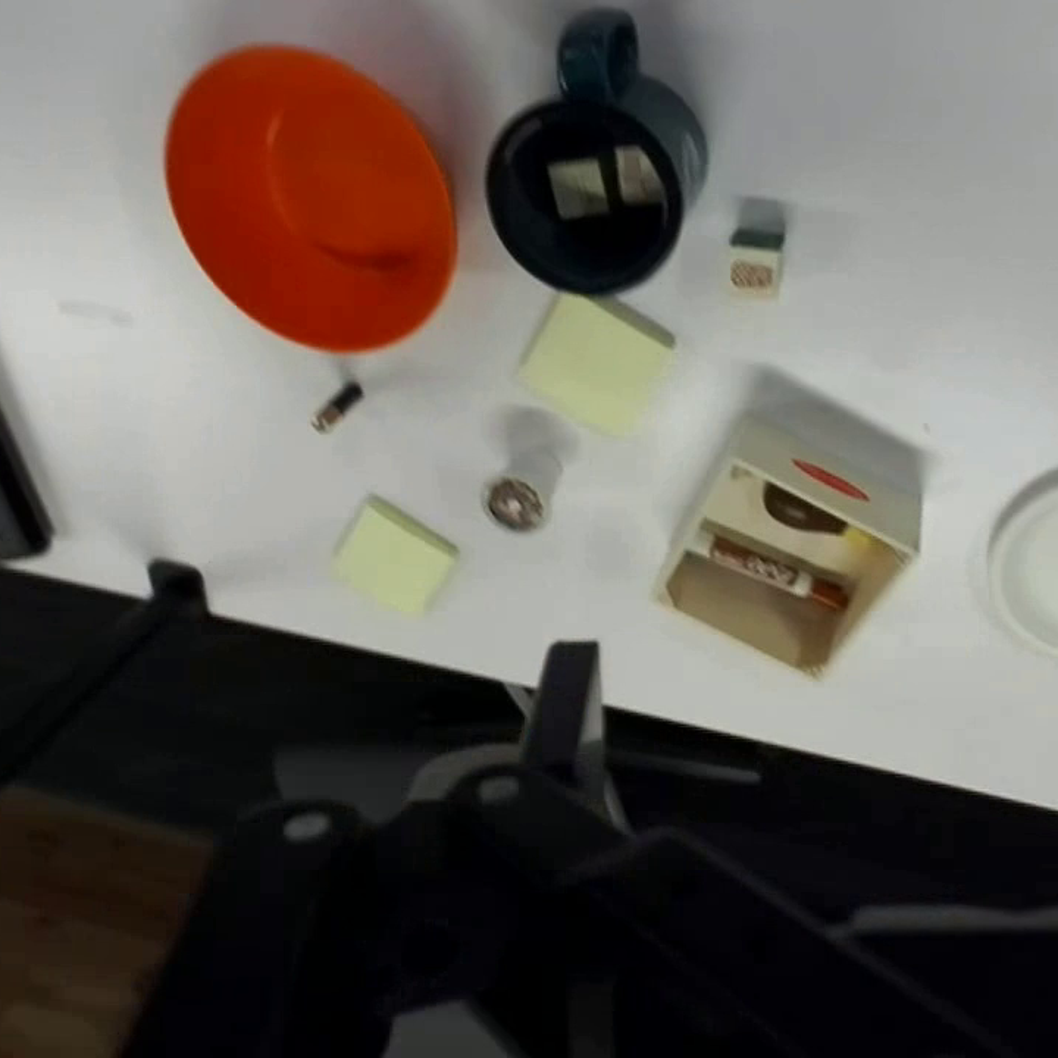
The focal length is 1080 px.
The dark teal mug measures 89mm across.
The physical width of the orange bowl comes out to 154mm.
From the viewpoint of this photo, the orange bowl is 646mm away.
